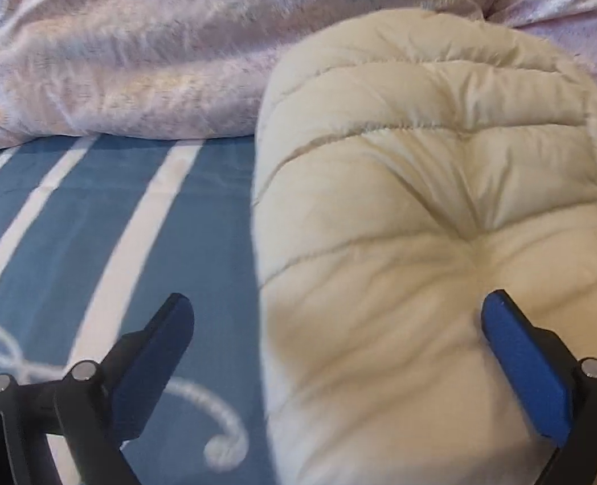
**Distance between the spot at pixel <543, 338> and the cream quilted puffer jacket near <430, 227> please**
0.056m.

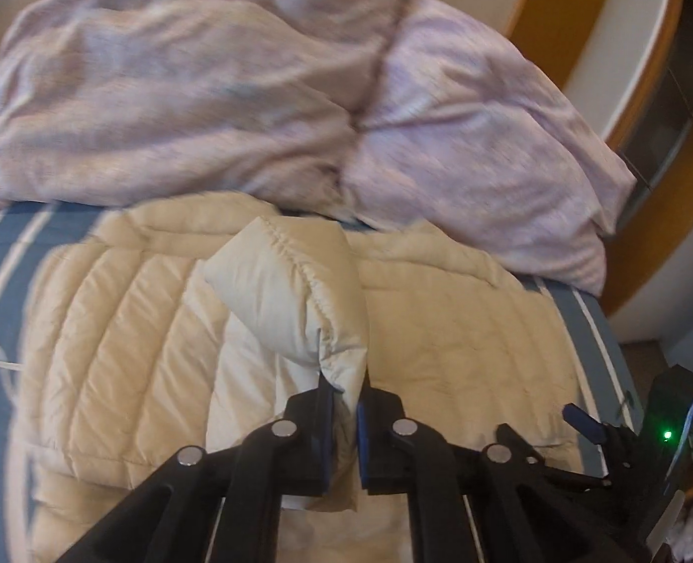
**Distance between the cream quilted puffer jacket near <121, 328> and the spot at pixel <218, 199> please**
0.160m.

